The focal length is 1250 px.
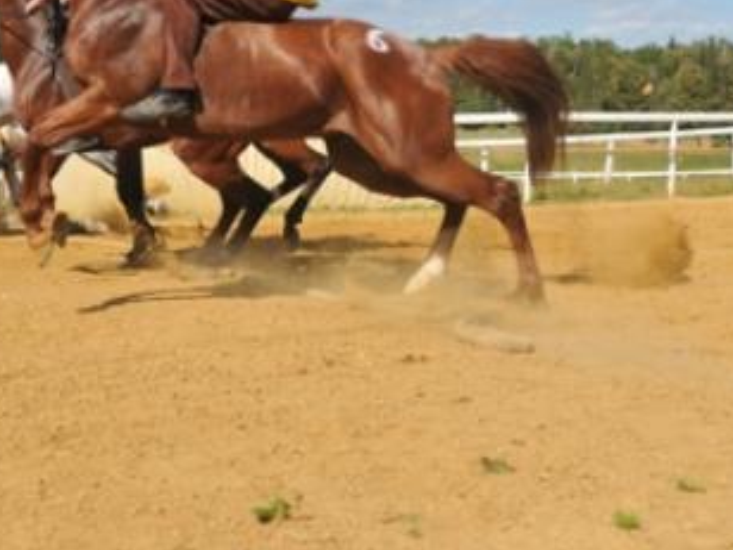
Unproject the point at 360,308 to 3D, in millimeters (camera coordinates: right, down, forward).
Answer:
(-40, 196, 7491)

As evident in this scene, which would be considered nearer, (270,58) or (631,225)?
(270,58)

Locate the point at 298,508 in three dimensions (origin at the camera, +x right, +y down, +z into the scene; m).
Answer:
(-0.22, 0.74, 4.03)

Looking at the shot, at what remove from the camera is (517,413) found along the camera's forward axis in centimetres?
520

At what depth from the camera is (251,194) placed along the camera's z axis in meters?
9.82

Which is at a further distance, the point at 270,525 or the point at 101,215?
the point at 101,215

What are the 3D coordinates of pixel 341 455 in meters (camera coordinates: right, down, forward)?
(-0.09, 0.65, 4.53)

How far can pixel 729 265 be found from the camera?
34.5 feet

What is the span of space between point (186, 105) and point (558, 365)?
104 inches

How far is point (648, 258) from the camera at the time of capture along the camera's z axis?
9656 millimetres

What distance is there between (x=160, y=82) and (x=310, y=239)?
5319 mm

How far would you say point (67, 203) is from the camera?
14.4m

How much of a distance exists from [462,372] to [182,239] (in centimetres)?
682

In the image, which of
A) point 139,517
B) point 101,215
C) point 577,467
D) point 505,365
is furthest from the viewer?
point 101,215

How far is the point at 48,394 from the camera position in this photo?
5084 mm

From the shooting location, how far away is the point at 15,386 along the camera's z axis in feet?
16.9

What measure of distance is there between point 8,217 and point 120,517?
1144 cm

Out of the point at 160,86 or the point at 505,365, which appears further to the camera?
the point at 160,86

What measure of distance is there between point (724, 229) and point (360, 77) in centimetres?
744

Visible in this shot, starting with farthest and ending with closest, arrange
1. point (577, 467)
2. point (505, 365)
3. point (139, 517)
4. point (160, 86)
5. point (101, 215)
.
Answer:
point (101, 215) > point (160, 86) > point (505, 365) > point (577, 467) > point (139, 517)

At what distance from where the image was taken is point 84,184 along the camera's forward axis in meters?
14.4

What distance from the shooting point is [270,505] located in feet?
13.1

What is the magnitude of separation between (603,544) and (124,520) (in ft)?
4.84
